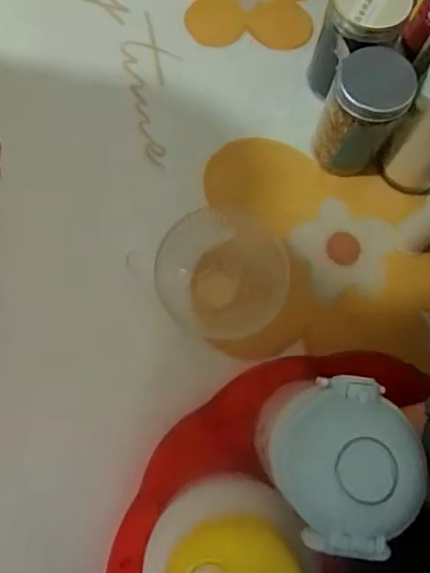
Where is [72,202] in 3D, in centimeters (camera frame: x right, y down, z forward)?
(-14.8, -8.7, 57.8)

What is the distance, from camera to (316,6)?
0.556 m

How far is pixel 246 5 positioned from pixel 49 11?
210mm

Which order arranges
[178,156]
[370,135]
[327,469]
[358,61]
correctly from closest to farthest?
[327,469]
[358,61]
[370,135]
[178,156]

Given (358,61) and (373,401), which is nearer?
(373,401)

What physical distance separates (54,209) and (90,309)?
11.2cm

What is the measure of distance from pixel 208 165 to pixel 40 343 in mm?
260

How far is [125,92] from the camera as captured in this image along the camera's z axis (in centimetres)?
53.5

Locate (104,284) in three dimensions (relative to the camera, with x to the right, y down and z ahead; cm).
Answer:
(-11.6, -0.3, 60.0)

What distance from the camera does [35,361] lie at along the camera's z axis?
613mm

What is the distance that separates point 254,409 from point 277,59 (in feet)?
1.094

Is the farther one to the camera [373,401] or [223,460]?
[223,460]

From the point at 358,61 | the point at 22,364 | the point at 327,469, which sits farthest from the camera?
the point at 22,364

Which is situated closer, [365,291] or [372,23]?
[372,23]

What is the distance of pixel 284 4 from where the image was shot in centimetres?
55.8

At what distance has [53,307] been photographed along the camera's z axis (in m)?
0.606

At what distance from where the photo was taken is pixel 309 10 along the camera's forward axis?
55.7cm

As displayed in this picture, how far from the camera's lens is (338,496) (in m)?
0.293

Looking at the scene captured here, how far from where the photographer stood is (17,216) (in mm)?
584

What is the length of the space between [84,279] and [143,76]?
0.716ft

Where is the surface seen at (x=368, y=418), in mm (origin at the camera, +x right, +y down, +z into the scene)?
(75, 63, 299)

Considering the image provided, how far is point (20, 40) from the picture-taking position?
22.10 inches

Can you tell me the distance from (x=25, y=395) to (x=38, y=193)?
8.37 inches
